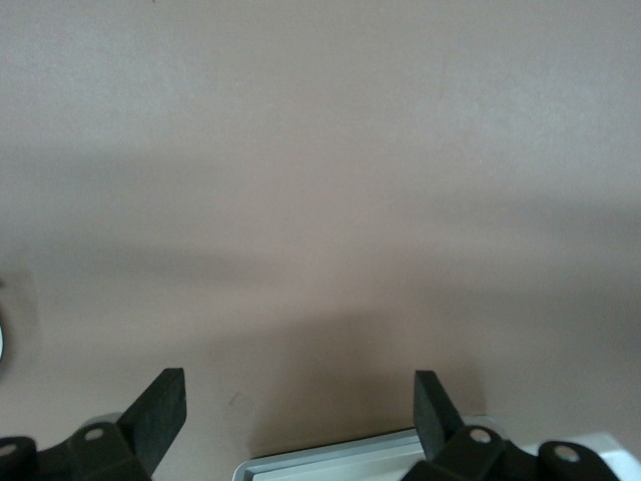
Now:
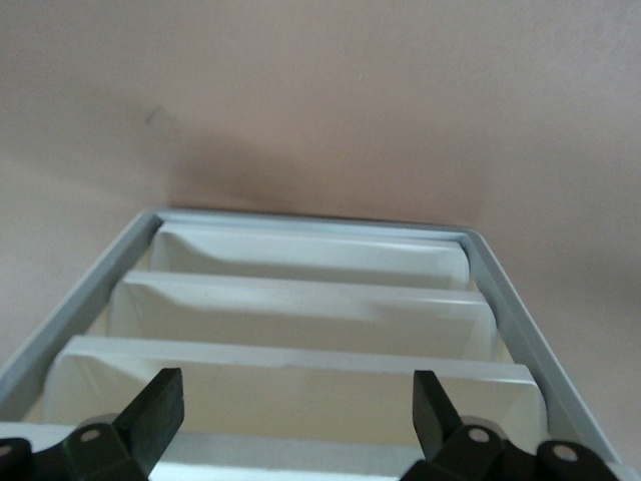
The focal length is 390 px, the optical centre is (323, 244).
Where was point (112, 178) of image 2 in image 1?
[209, 447]
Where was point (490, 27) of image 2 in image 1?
[443, 293]
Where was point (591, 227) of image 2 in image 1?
[578, 389]
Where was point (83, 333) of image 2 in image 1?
out of view
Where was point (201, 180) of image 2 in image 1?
[274, 433]
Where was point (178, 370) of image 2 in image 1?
on the gripper
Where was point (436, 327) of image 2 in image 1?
out of view
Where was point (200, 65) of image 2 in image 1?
[262, 361]
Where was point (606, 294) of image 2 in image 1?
[622, 435]
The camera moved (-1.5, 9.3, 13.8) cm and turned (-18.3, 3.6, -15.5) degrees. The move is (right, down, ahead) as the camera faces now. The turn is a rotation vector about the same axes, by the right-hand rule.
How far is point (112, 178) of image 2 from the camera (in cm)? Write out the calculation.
In image 1: (209, 447)
Lens distortion: small
Corrected for the turn = (209, 447) rotated by (18.3, -3.6, 15.5) degrees = (163, 274)
Disparity in y = 274 − 178 = 96 px
Pixels from centre = 274 − 244 = 30 px
Depth = (focal length × move down − pixels from centre × move ahead) ÷ disparity = (390 × 9.3 − 30 × 13.8) ÷ 96 = (3627 − 414) ÷ 96 = 3213 ÷ 96 = 33.5 cm
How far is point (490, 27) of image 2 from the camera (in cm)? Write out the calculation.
In image 1: (443, 293)
Lens distortion: small
Corrected for the turn = (443, 293) rotated by (18.3, -3.6, 15.5) degrees = (416, 196)
Disparity in y = 196 − 27 = 169 px
Pixels from centre = 196 − 244 = -48 px
Depth = (focal length × move down − pixels from centre × move ahead) ÷ disparity = (390 × 9.3 − (-48) × 13.8) ÷ 169 = (3627 − (-662.4)) ÷ 169 = 4289.4 ÷ 169 = 25.4 cm
